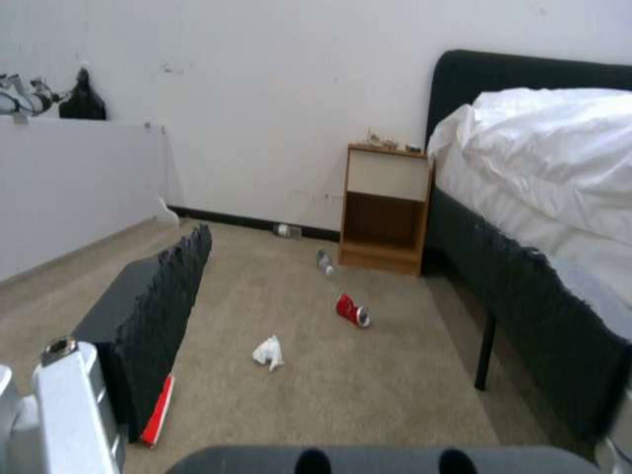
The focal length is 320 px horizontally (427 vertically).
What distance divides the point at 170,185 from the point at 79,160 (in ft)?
2.118

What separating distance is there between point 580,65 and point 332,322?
1.559 meters

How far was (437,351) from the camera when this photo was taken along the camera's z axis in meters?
0.996

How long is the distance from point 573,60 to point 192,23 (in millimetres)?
1994

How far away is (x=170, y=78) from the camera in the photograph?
6.041ft

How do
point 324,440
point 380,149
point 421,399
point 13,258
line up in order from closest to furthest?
point 324,440 < point 421,399 < point 13,258 < point 380,149

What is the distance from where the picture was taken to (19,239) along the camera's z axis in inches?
42.30

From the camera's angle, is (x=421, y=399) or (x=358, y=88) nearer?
(x=421, y=399)

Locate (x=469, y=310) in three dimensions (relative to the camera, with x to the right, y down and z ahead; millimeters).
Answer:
(604, 219, 1253)

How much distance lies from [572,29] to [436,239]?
104.8cm

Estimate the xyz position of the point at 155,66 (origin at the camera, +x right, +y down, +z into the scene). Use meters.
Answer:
(-0.935, -0.742, 1.841)

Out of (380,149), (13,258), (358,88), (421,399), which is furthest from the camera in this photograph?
(358,88)

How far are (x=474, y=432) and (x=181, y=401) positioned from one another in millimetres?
674

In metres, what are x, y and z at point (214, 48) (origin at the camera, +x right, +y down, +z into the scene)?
(-0.567, -0.792, 1.782)

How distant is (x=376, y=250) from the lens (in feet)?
5.109

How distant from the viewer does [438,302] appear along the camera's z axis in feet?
4.232

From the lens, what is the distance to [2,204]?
101.7 centimetres

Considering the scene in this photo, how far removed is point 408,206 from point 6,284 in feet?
5.426

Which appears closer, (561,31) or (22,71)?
(561,31)

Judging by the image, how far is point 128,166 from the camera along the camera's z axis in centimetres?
158.5

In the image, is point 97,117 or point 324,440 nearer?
point 324,440

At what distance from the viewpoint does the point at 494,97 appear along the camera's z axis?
1359 millimetres

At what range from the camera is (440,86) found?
64.03 inches
